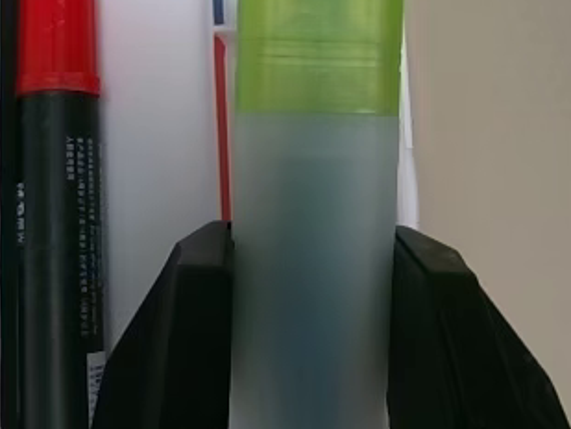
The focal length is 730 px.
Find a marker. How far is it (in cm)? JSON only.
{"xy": [58, 17], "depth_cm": 15.4}
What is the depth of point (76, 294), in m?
0.148
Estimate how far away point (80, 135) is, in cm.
15.2
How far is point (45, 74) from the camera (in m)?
0.151
